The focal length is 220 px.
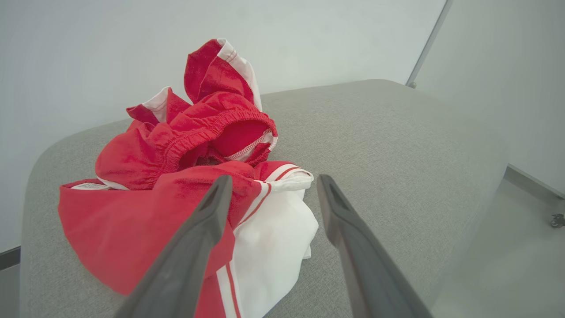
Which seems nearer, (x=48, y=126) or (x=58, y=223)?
(x=58, y=223)

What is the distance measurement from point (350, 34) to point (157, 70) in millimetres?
519

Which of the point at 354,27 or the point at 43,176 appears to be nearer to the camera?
the point at 43,176

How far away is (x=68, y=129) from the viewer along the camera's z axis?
12.37 inches

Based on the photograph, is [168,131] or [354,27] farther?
[354,27]

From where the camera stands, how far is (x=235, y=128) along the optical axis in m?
0.191

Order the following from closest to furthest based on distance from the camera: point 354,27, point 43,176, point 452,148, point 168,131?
point 168,131 < point 43,176 < point 452,148 < point 354,27

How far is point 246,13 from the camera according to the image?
432 mm

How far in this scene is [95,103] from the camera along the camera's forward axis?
0.396 m

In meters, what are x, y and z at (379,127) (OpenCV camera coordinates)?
(0.194, -0.093, 0.424)

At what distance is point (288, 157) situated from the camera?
0.306m

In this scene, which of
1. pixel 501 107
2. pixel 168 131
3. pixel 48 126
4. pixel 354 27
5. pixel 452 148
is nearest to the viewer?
pixel 168 131

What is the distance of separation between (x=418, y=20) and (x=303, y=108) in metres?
0.635

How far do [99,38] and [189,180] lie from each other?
39.1 cm

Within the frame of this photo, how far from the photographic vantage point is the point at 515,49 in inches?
26.40

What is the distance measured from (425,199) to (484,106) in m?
0.800

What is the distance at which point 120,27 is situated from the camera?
34.4 centimetres

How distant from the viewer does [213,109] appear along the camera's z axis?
189 millimetres

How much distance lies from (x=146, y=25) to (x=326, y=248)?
46.1cm

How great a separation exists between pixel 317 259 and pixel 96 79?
480 millimetres

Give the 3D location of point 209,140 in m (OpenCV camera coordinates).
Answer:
(-0.062, -0.029, 0.183)

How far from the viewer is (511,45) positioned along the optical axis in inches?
26.30

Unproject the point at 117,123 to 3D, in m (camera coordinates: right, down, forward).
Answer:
(-0.238, -0.074, 0.303)
